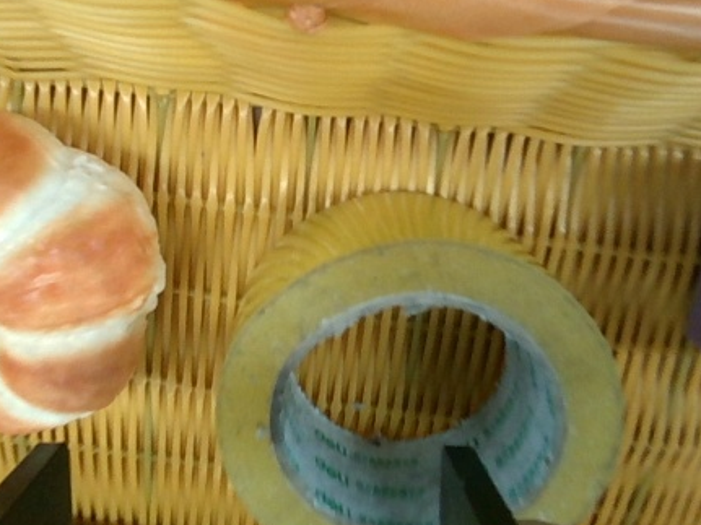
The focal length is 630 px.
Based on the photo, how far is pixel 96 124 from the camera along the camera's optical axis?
0.191 m

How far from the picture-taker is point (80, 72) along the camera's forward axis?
0.181 m

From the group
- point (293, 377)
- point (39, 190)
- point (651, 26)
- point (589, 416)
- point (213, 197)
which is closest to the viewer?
point (651, 26)

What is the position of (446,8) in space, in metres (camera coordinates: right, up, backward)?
(0.020, 0.053, -0.133)

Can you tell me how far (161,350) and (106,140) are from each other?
76 mm

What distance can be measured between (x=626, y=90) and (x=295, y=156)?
95mm

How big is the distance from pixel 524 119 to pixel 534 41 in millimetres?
50

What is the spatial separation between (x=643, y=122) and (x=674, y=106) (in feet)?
0.044

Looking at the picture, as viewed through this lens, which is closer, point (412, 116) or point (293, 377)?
point (412, 116)

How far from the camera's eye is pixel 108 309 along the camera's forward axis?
167 millimetres

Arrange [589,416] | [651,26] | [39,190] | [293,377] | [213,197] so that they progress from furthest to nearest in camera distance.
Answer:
1. [293,377]
2. [213,197]
3. [589,416]
4. [39,190]
5. [651,26]

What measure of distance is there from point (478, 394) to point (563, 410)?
0.180 feet

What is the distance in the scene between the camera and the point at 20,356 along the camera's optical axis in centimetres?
16.8

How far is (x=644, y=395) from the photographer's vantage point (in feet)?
0.768

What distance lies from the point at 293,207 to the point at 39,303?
8.4cm

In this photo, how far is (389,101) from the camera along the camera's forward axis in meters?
0.183

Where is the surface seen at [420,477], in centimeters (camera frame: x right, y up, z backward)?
(2.4, -7.4, -22.2)

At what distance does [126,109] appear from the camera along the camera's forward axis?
0.190 metres

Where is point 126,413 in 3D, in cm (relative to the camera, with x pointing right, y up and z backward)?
(-8.3, -5.6, -22.8)

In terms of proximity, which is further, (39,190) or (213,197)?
(213,197)

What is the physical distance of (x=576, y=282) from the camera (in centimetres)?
21.9

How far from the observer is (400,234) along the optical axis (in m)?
0.164

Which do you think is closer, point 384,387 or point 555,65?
point 555,65
